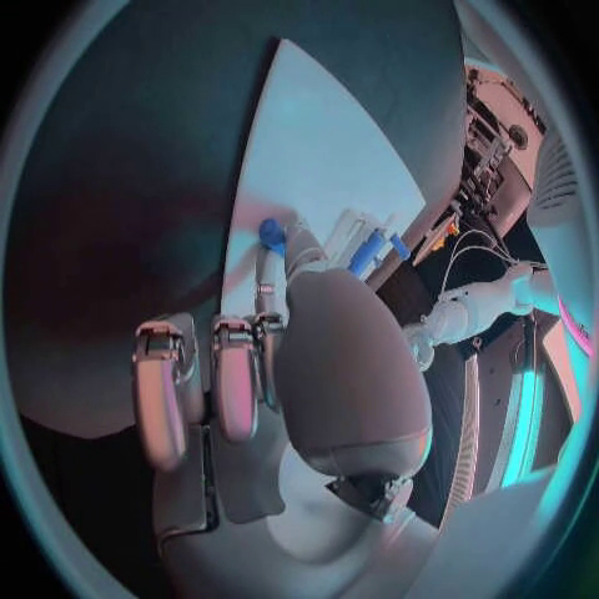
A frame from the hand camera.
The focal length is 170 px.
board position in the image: 325,139
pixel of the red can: No red can in view.
